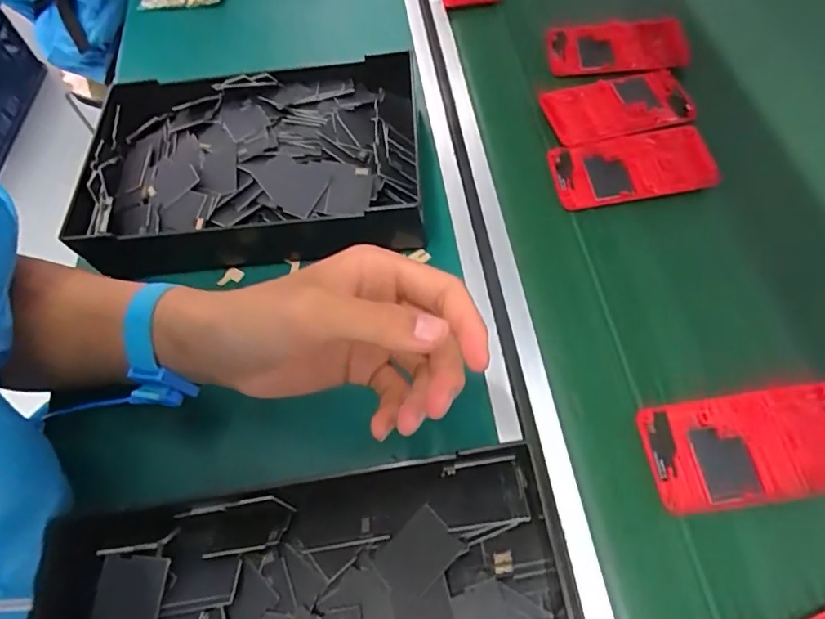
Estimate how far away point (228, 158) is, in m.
0.408
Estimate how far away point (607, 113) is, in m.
0.466
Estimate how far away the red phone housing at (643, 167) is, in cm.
43.8
